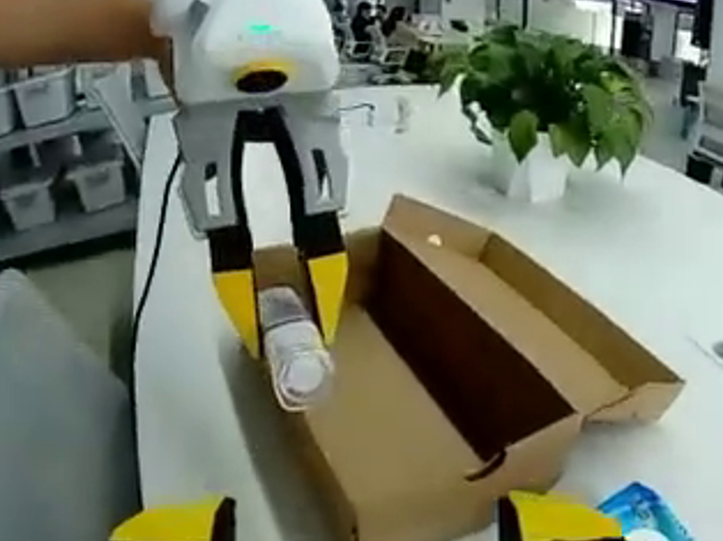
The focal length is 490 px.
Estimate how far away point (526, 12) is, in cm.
545.8
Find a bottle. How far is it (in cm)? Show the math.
Position in the image: (300, 364)
Opposite edges: (264, 355), (320, 339)
Size in pixels = sqrt((320 - 264)**2 + (355 - 339)**2) = 58 px
Physical size ~ 2.7 cm
Distance = focal length * physical size / size in pixels = 490 * 2.7 / 58 = 22.8 cm
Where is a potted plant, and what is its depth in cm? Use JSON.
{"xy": [560, 102], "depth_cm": 65.5}
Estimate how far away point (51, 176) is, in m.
2.231
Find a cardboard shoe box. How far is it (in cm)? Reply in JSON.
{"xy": [473, 364], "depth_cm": 37.5}
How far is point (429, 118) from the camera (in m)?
1.328
